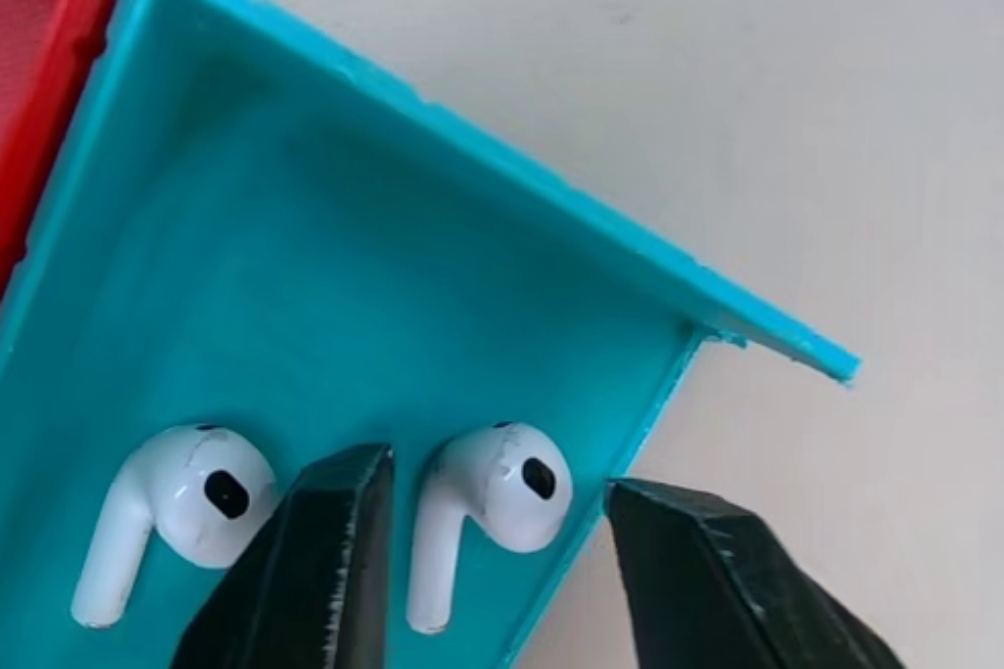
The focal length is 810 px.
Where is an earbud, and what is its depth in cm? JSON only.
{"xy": [499, 475], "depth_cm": 9.9}
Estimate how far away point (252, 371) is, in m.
0.103
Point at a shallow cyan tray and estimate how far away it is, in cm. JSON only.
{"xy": [281, 250], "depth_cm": 9.8}
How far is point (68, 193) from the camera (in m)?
0.071
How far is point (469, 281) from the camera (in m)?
0.101
